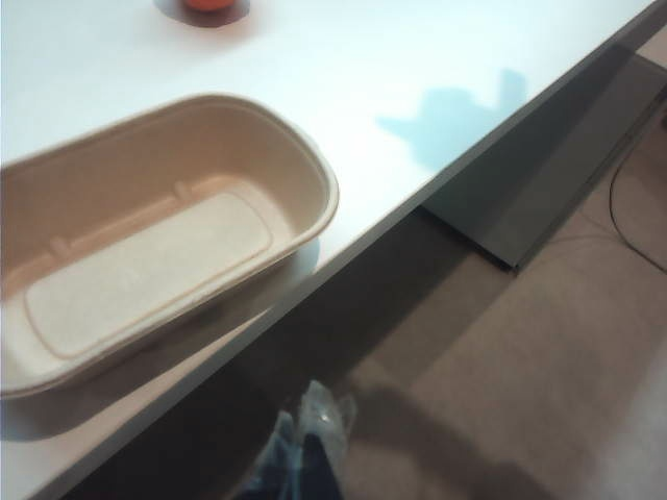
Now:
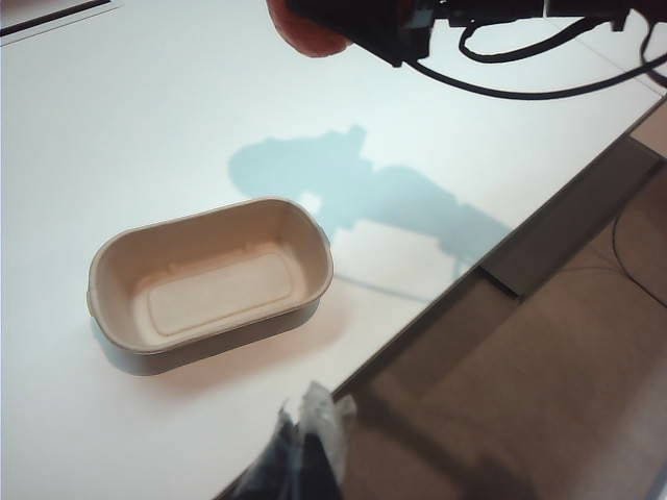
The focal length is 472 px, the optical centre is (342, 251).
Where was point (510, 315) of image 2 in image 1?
[503, 290]
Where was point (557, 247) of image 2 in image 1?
[554, 202]
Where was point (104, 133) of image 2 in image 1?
out of view
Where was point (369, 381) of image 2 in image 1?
[350, 370]
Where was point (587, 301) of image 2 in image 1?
[585, 272]
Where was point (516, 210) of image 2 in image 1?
[526, 85]
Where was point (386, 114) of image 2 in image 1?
out of view
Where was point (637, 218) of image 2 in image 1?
[630, 185]
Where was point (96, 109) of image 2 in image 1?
out of view
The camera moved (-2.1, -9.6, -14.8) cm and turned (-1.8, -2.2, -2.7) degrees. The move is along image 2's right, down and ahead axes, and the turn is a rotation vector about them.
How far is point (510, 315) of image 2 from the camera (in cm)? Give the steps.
Match in image 1: (503, 290)
Lens distortion: small
With the camera's turn undone = (503, 290) rotated by (1.8, 2.2, 2.7) degrees = (521, 284)
Parallax in y = 284 - 315 = -31 px
Pixels from centre = 284 - 251 = 33 px
Depth = (focal length * move down - pixels from centre * move ahead) / parallax = (472 * (-9.6) - 33 * (-14.8)) / (-31) = (-4531.2 - (-488.4)) / (-31) = -4042.8 / (-31) = 130.4 cm
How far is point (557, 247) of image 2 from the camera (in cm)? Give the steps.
Match in image 1: (554, 202)
Lens distortion: small
With the camera's turn undone = (554, 202) rotated by (1.8, 2.2, 2.7) degrees = (579, 197)
Parallax in y = 197 - 247 = -50 px
Pixels from centre = 197 - 251 = -54 px
Depth = (focal length * move down - pixels from centre * move ahead) / parallax = (472 * (-9.6) - (-54) * (-14.8)) / (-50) = (-4531.2 - 799.2) / (-50) = -5330.4 / (-50) = 106.6 cm
